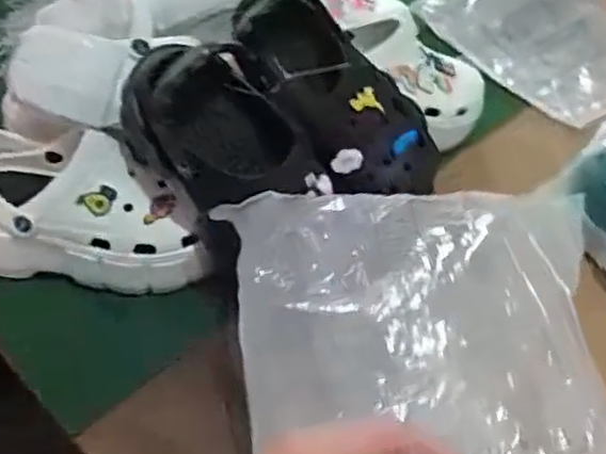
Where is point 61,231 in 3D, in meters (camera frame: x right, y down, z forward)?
(-0.193, 0.003, 0.576)

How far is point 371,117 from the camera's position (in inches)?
24.15

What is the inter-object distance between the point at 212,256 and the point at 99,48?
19.5cm

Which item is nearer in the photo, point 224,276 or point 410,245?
point 410,245

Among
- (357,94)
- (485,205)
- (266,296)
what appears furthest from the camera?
(357,94)

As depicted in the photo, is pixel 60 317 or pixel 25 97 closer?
pixel 25 97

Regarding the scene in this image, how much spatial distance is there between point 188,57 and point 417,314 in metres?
0.240

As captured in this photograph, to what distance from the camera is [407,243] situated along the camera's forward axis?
1.657 ft

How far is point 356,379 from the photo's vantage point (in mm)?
440

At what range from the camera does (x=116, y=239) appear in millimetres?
582

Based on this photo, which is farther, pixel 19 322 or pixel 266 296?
pixel 19 322

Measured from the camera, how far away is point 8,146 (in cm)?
62.1

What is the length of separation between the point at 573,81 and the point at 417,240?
41.9 cm

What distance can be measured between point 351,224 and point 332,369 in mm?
111

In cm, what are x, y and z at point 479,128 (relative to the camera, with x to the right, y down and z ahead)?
(20.7, -11.5, 79.8)

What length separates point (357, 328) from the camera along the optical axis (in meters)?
0.453

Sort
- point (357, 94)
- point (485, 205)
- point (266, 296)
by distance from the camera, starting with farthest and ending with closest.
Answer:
point (357, 94) → point (485, 205) → point (266, 296)

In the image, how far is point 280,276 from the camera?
486mm

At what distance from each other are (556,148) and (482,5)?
1.033 ft

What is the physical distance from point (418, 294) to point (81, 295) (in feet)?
1.053

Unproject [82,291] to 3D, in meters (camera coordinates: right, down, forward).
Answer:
(-0.193, 0.057, 0.633)

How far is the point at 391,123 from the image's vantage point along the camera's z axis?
621 millimetres

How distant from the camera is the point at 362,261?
0.493m
